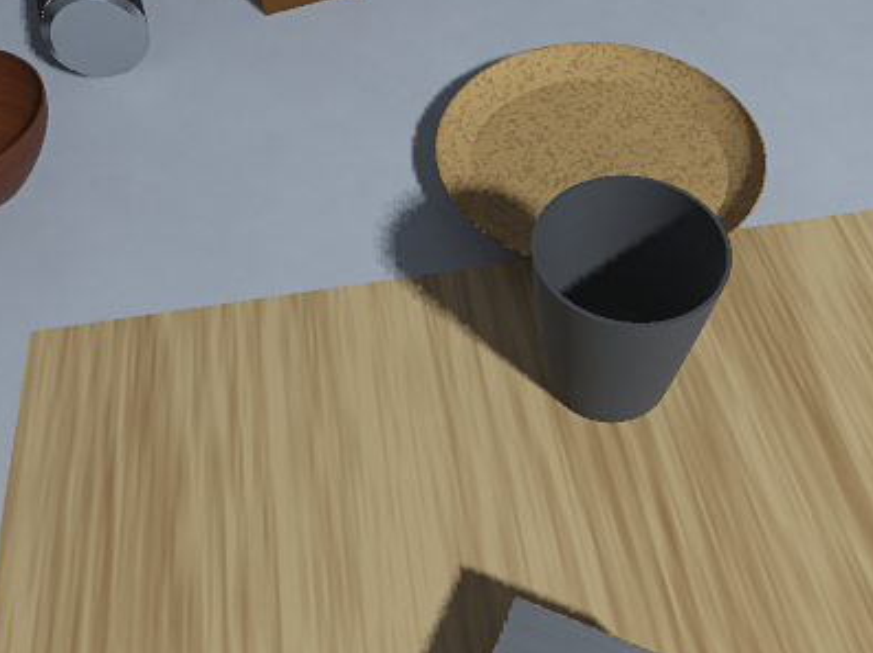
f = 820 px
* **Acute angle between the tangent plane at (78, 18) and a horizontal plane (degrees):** 90
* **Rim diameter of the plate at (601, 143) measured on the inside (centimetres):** 16.4
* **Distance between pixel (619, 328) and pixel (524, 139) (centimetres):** 19.2
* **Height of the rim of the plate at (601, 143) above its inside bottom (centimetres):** 1.3
